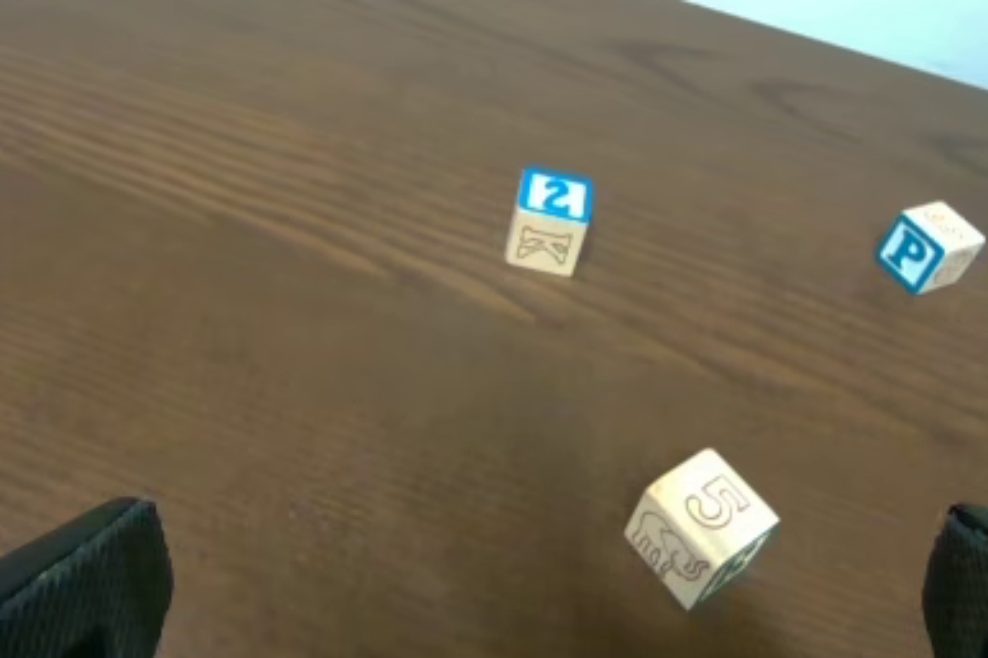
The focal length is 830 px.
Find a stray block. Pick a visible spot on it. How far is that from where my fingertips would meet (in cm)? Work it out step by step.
Where the fingertips would meet: at (533, 547), depth ≈ 9.5 cm
Stray block: at (554, 195), depth ≈ 33.6 cm
Forward = object depth - fingertip depth = 33.6 - 9.5 = 24.1 cm
Right of the fingertips ≈ 0.6 cm
Down from the fingertips ≈ -5.7 cm
Distance = √(forward² + right² + down²) = √(24.1² + 0.6² + (-5.7)²) = 24.8 cm
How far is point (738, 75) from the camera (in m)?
0.518
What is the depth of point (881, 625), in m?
0.259
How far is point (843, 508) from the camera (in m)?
0.289
